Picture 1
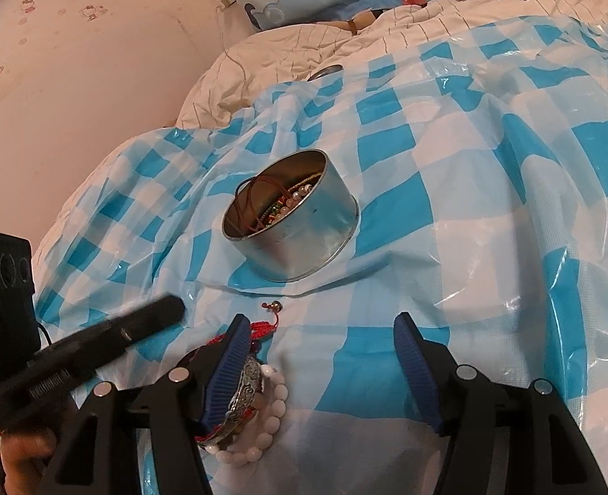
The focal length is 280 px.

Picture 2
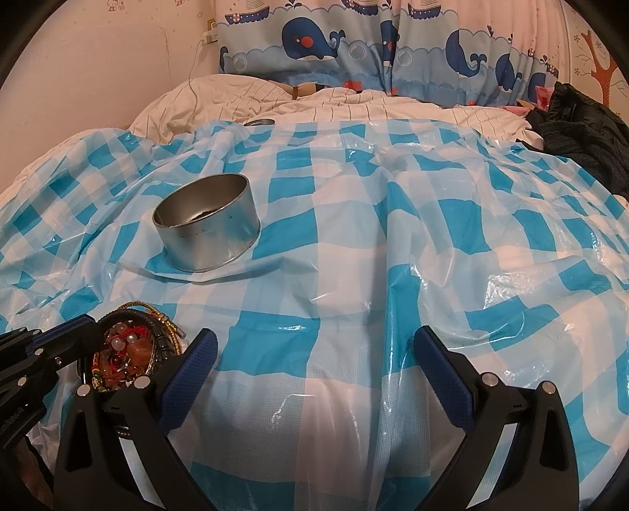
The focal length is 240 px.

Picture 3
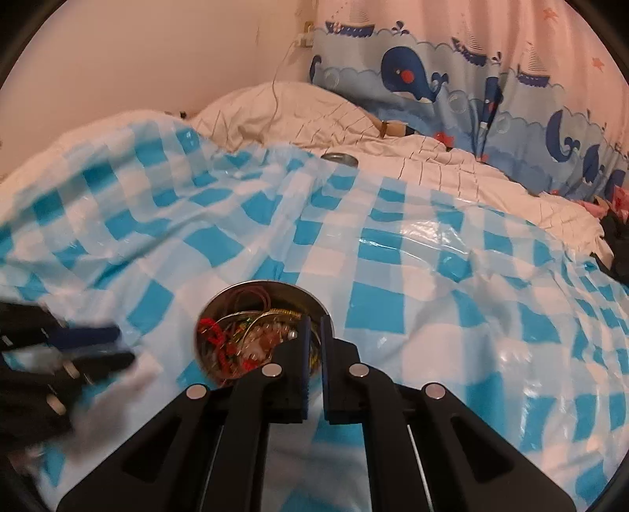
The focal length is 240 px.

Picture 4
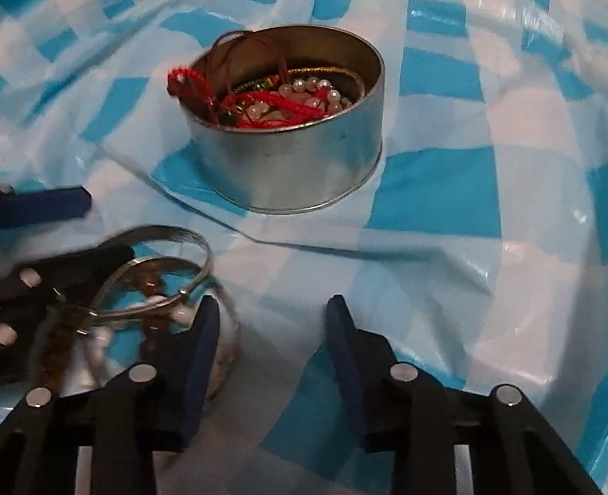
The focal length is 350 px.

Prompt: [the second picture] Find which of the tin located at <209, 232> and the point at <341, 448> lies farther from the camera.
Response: tin located at <209, 232>

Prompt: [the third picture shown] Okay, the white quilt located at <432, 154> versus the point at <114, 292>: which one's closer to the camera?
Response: point at <114, 292>

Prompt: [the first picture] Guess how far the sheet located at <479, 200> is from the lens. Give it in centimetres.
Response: 13.1

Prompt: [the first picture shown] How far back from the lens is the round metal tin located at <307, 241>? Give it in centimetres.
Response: 18.1

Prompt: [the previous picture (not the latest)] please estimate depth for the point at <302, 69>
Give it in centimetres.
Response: 81.9

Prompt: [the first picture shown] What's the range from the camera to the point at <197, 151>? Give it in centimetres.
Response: 55.0

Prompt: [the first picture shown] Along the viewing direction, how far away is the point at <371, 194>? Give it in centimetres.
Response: 20.7

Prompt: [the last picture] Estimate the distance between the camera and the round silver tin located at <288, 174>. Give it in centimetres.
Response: 14.1

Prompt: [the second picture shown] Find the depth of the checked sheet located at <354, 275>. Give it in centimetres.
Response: 16.5

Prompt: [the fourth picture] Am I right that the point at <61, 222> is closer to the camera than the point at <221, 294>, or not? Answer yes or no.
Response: no

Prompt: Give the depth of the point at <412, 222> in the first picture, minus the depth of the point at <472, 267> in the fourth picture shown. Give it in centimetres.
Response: 3.3

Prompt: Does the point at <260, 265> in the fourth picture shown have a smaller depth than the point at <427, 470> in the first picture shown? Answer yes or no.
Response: no

